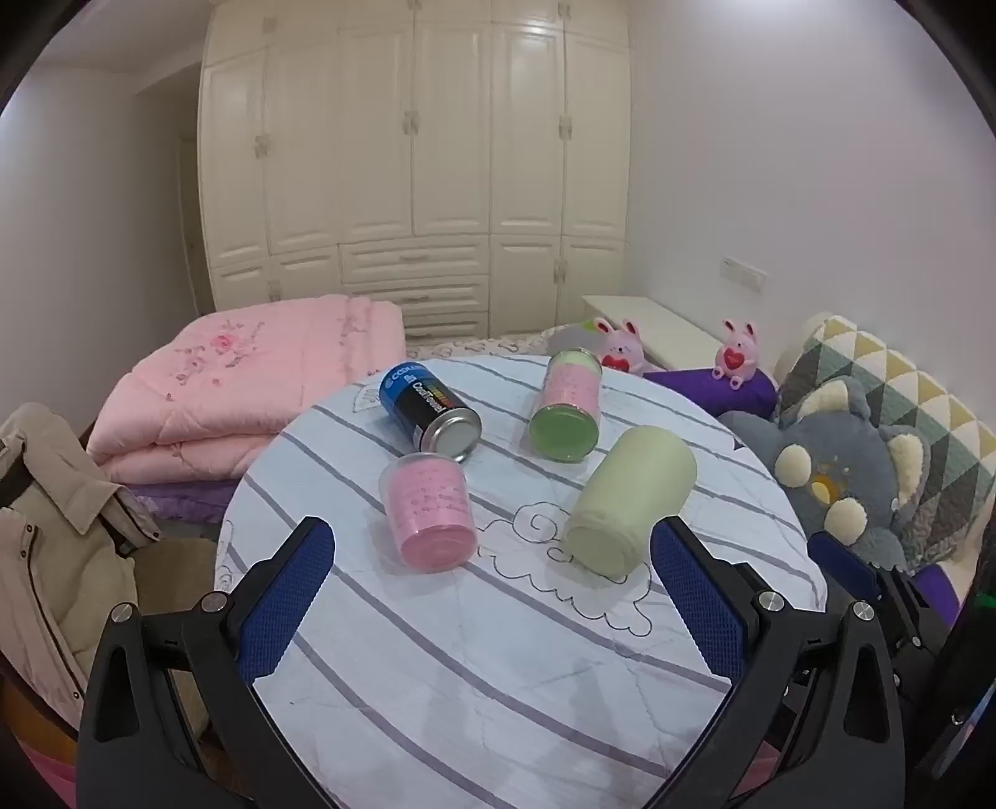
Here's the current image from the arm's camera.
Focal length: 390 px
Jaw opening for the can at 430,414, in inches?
2.2
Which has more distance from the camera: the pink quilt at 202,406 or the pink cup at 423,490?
pink quilt
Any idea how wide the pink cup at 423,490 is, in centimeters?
5.6
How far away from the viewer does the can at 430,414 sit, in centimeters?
33.2
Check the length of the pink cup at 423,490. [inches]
3.4
